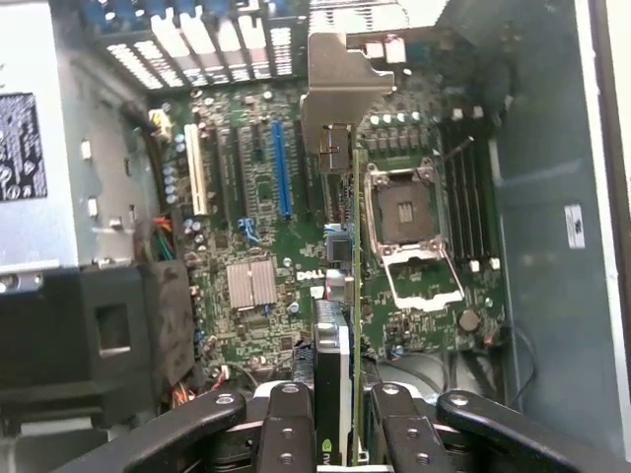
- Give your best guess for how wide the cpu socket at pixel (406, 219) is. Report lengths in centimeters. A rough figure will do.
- 8 centimeters
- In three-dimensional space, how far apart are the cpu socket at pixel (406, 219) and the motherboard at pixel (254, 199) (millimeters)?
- 149 millimeters
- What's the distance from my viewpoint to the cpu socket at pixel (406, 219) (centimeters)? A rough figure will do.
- 38 centimeters
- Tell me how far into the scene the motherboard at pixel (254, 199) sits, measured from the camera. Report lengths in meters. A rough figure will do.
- 0.38 meters
